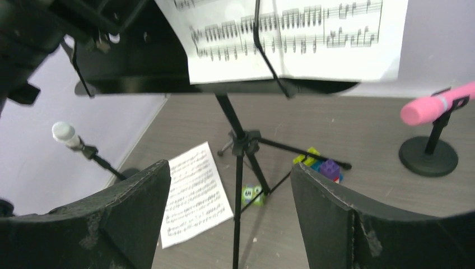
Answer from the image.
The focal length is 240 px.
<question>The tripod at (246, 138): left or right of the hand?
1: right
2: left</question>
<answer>1</answer>
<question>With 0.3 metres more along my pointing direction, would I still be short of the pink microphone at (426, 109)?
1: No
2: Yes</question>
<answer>1</answer>
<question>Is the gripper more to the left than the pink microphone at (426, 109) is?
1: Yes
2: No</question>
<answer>1</answer>
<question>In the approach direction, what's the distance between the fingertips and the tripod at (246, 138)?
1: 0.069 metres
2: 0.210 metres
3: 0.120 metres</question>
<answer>2</answer>
